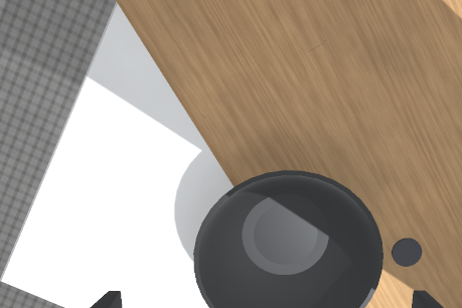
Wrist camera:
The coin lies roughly eighteen centimetres from the fingertips.
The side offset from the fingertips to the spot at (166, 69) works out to seven centimetres to the left.
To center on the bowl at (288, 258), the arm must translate right.
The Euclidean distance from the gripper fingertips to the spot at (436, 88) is nineteen centimetres.
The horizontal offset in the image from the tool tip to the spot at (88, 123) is twelve centimetres to the left.
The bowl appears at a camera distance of twenty-seven centimetres.
